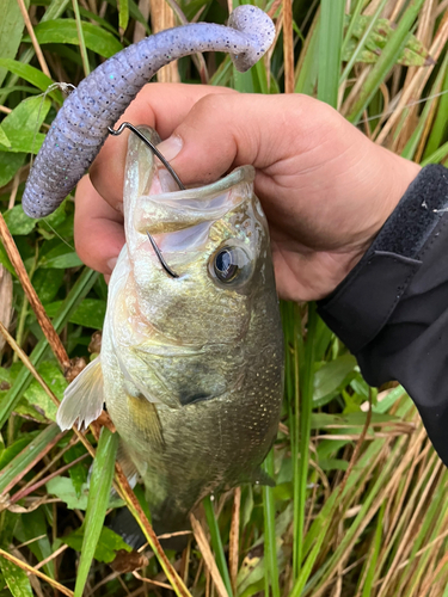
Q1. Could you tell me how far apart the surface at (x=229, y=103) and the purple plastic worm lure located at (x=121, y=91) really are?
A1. about 68 mm

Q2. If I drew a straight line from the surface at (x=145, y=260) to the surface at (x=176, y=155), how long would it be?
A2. about 47 mm

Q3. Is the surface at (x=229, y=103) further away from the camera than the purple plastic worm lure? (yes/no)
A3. yes

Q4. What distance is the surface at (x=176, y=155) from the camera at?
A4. about 250 mm

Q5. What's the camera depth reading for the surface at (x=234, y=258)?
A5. about 248 mm

